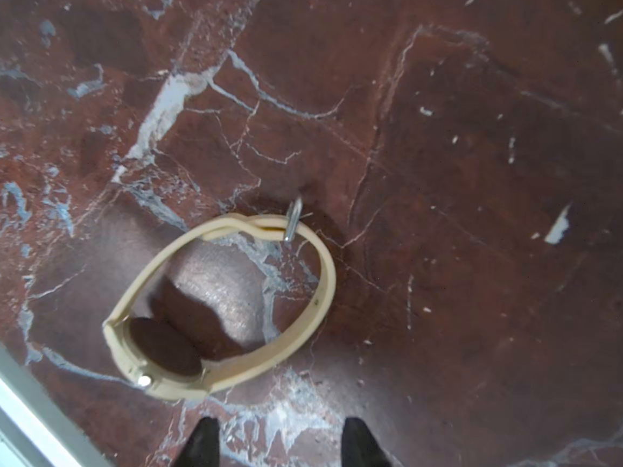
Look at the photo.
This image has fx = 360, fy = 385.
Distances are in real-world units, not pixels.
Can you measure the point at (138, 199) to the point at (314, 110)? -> 0.072 metres
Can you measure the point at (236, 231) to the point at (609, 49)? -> 0.131 metres
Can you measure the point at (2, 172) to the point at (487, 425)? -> 0.204 metres
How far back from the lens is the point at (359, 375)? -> 0.137 metres
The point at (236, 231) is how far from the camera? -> 0.121 metres
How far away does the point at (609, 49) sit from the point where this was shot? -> 0.125 metres
